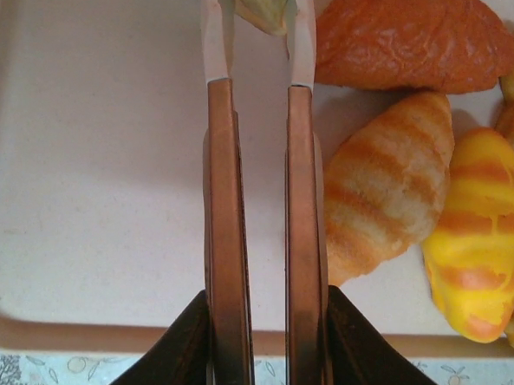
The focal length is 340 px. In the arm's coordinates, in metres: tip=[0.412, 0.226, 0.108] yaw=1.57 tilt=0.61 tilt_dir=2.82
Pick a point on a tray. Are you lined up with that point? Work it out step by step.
Tray: at (94, 120)
Where the gripper would land if lowered straight down: (228, 267)
Gap right in the image ≈ -0.072 m
Gap up in the image ≈ 0.079 m
Image right, in the arm's axes = (cos(yaw), sin(yaw)) = (cos(1.57), sin(1.57)) = (0.001, 1.000)
Image up, in the arm's axes = (-sin(yaw), cos(yaw)) = (-1.000, 0.001)
Move = gap right × image right + gap up × image up = -0.072 × (0.001, 1.000) + 0.079 × (-1.000, 0.001) = (-0.079, -0.072) m
Target = tip + move = (0.412, 0.226) + (-0.079, -0.072) = (0.333, 0.154) m
Length of the move = √((-0.079)² + (-0.072)²) = 0.107 m
Lined up (within 0.02 m)? 0.107 ≥ 0.02, so no
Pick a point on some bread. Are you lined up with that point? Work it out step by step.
Bread: at (386, 179)
Where the gripper would land if lowered straight down: (228, 267)
Gap right in the image ≈ 0.072 m
Gap up in the image ≈ 0.045 m
Image right, in the arm's axes = (cos(yaw), sin(yaw)) = (cos(1.57), sin(1.57)) = (0.001, 1.000)
Image up, in the arm's axes = (-sin(yaw), cos(yaw)) = (-1.000, 0.001)
Move = gap right × image right + gap up × image up = 0.072 × (0.001, 1.000) + 0.045 × (-1.000, 0.001) = (-0.045, 0.072) m
Target = tip + move = (0.412, 0.226) + (-0.045, 0.072) = (0.367, 0.298) m
Length of the move = √((-0.045)² + 0.072²) = 0.085 m
Lined up (within 0.02 m)? 0.085 ≥ 0.02, so no
